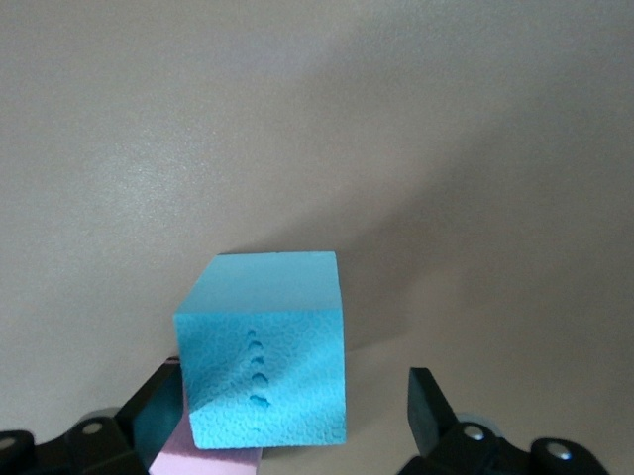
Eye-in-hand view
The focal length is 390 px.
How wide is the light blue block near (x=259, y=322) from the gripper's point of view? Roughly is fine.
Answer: 2 inches
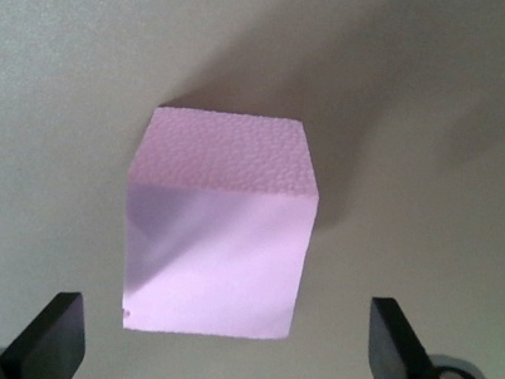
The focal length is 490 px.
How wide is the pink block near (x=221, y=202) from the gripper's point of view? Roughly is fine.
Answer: 2 inches
